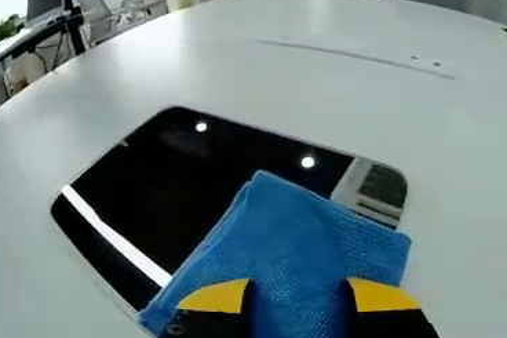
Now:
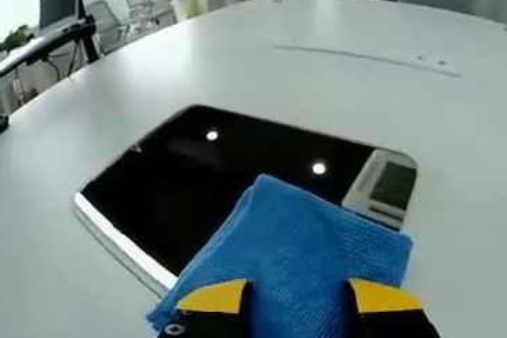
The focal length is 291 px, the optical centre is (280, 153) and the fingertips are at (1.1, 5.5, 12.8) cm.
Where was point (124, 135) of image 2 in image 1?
[112, 129]
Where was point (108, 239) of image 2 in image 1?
[99, 235]
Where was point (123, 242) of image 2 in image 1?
[114, 238]
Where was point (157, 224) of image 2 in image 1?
[149, 220]
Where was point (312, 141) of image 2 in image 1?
[296, 145]
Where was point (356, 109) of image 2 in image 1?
[344, 111]
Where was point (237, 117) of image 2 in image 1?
[219, 120]
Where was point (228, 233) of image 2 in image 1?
[225, 231]
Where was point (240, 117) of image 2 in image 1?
[221, 120]
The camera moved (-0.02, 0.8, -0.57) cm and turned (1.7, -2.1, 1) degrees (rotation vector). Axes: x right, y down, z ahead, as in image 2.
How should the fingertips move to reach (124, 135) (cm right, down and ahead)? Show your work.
Same point in image 1: (112, 129)
Lens distortion: too large to triangulate
Depth by eye ≈ 28.0 cm
Right of the camera ≈ -16.7 cm
Down from the camera ≈ -1.8 cm
Offset = (right, down, depth) − fingertips = (-16.7, -1.8, 28.0) − (1.1, 5.5, 12.8) = (-17.8, -7.3, 15.2) cm
Would closing now pinch that exact spot? no
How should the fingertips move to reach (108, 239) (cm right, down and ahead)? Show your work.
Same point in image 1: (99, 235)
Lens distortion: too large to triangulate
Depth by eye ≈ 16.7 cm
Right of the camera ≈ -11.8 cm
Down from the camera ≈ 5.9 cm
Offset = (right, down, depth) − fingertips = (-11.8, 5.9, 16.7) − (1.1, 5.5, 12.8) = (-12.9, 0.4, 3.9) cm
Would closing now pinch that exact spot? no
